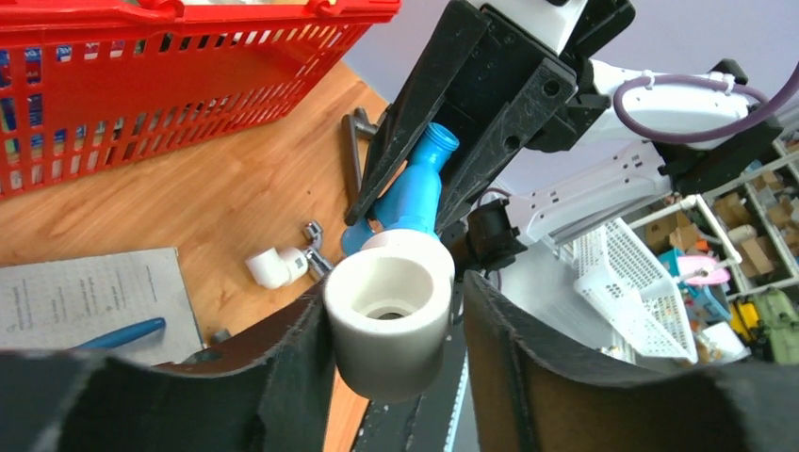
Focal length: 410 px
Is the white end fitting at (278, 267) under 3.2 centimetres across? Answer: no
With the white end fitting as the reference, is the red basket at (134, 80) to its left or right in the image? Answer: left
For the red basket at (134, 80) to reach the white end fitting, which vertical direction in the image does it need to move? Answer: down
